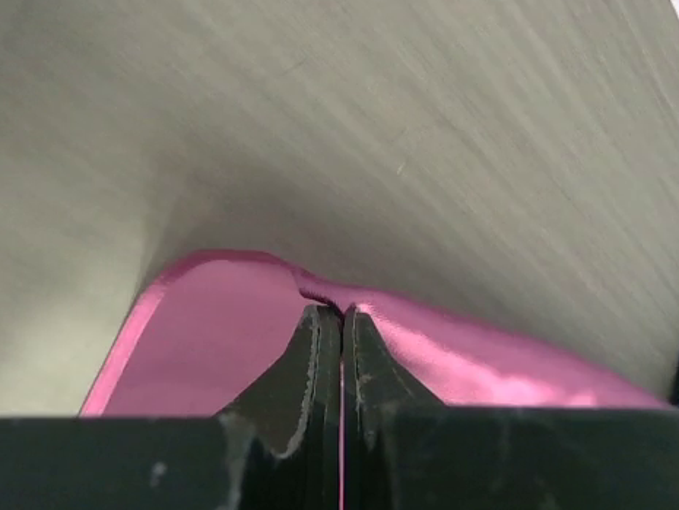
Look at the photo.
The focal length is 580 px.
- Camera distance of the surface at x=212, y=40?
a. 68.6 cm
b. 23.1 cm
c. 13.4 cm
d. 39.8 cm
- b
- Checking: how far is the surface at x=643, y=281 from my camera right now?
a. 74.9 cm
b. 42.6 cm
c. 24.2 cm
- b
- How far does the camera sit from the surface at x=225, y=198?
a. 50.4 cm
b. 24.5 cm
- b
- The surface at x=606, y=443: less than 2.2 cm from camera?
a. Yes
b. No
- b
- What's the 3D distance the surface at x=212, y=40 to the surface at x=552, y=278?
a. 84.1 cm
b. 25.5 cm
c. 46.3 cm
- b
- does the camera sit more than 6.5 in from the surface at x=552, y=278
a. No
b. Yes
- b
